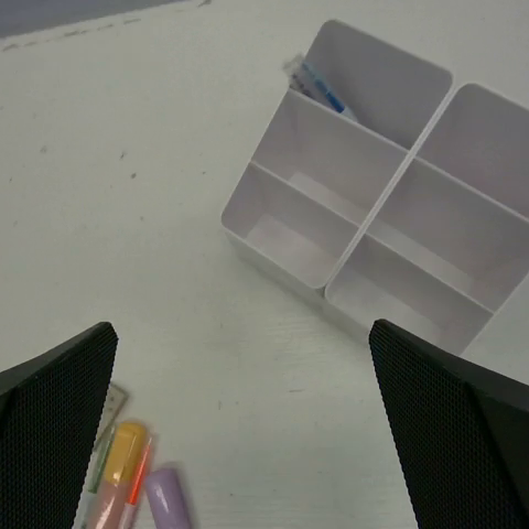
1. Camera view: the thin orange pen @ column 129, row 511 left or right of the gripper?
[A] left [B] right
A
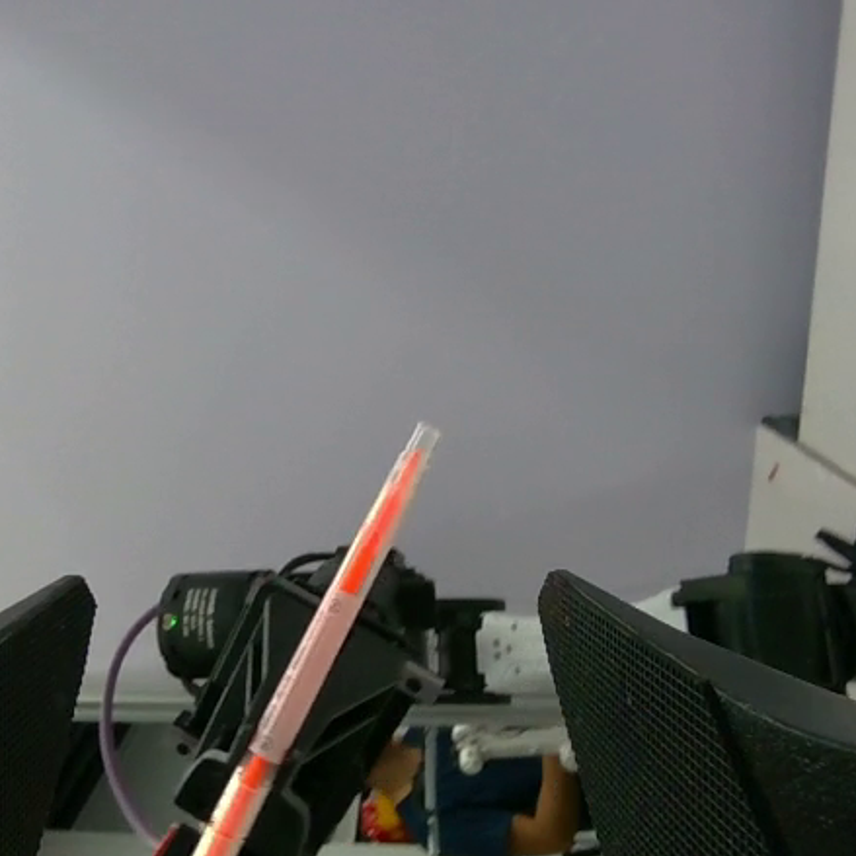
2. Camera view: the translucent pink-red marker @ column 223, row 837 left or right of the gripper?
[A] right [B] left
B
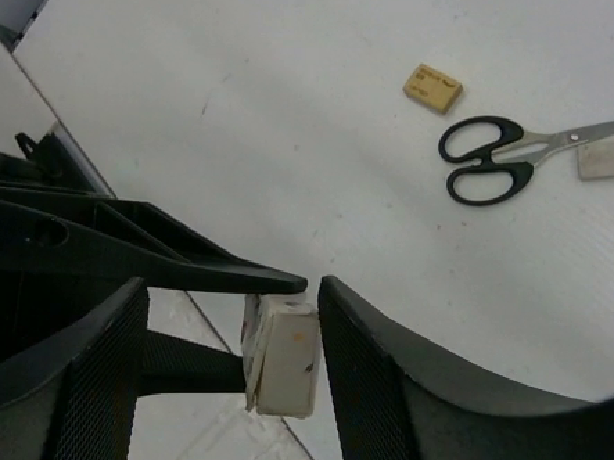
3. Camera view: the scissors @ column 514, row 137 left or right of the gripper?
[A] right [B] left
A
